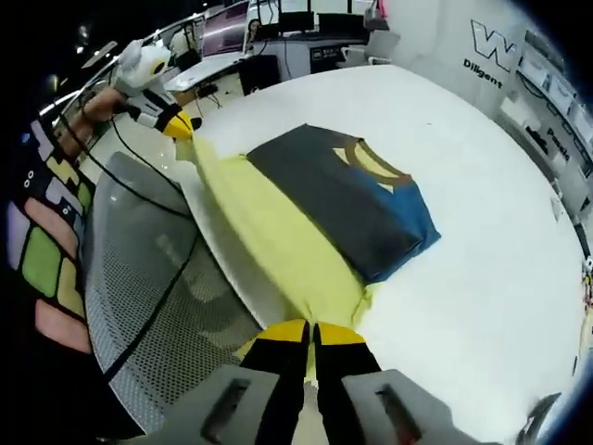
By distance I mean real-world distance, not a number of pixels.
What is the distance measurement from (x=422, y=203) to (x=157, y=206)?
42.3cm

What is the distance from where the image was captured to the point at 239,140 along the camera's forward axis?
373 mm

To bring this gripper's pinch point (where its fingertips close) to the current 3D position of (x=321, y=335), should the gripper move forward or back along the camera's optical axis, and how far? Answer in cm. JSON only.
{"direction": "back", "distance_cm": 3.6}

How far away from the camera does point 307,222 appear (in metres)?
0.265

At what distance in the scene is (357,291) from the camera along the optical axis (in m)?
0.223

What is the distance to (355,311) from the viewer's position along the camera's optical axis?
0.211 m

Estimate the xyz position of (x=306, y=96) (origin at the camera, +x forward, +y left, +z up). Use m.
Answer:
(0.463, 0.005, 0.386)

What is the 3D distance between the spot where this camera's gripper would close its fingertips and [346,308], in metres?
0.095

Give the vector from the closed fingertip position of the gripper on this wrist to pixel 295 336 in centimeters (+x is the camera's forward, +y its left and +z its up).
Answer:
(-3.9, 1.8, 0.2)

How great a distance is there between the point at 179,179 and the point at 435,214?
48.7 centimetres

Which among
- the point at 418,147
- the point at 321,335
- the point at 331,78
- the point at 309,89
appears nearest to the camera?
the point at 321,335

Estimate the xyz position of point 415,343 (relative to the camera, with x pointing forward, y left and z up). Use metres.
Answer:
(0.188, -0.134, -0.139)

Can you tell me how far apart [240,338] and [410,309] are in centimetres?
21.1

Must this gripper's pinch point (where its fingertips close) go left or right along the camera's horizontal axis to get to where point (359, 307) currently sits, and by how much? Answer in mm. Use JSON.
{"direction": "right", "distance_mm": 49}

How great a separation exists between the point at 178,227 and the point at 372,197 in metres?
0.307

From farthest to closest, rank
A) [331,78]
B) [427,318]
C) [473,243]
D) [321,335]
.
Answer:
[331,78], [473,243], [427,318], [321,335]

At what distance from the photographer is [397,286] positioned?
0.735ft

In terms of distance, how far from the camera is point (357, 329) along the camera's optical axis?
0.665 feet

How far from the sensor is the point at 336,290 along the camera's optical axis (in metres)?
0.219

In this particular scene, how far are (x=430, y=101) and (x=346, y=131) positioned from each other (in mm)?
461

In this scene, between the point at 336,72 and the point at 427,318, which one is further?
the point at 336,72

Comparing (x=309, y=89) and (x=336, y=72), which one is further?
(x=336, y=72)

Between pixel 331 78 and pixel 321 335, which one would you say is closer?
pixel 321 335

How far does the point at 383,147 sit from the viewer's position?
1.132 ft

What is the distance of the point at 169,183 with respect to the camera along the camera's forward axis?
30.8 centimetres

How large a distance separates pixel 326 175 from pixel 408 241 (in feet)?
0.532

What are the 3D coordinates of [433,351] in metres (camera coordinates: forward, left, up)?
(0.178, -0.162, -0.155)
